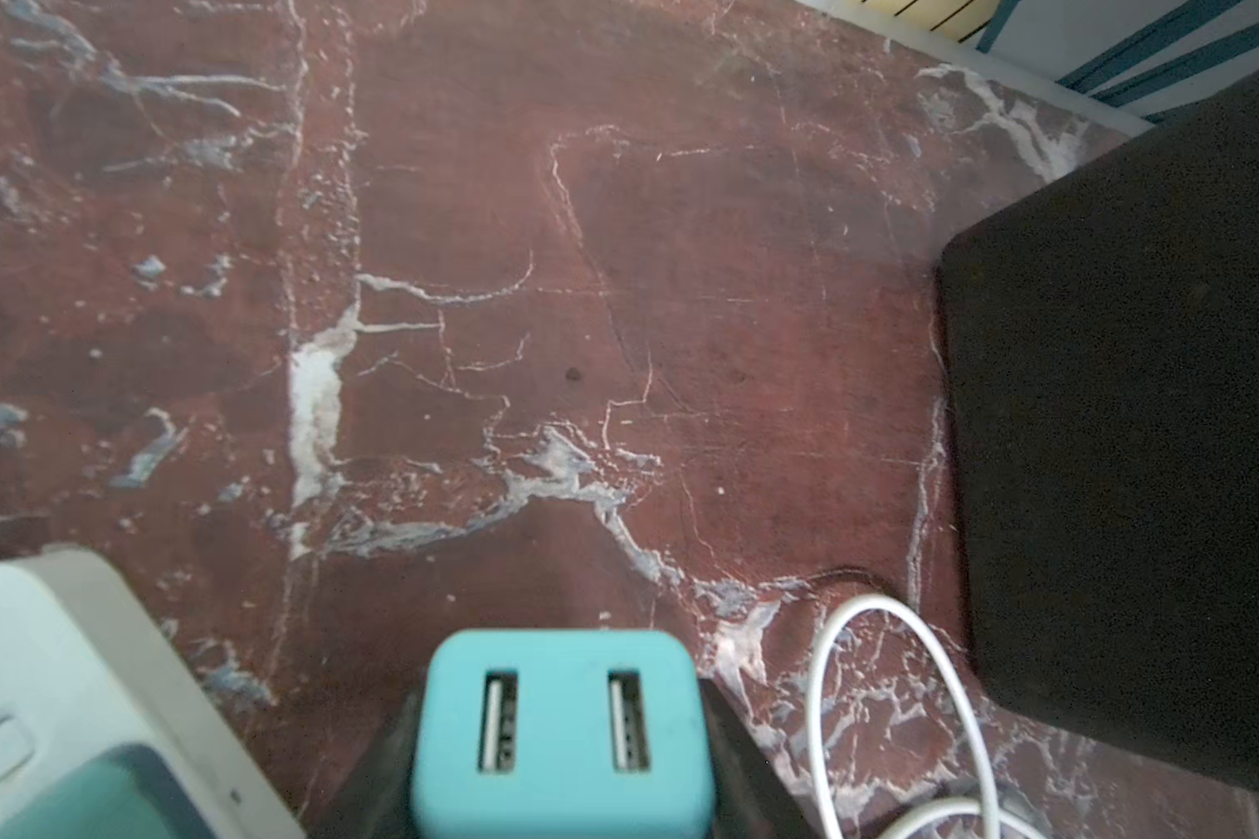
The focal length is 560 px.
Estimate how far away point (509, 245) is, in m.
0.150
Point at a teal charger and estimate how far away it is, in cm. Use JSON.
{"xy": [562, 784], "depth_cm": 7.1}
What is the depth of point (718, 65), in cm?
18.7
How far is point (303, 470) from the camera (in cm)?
12.3
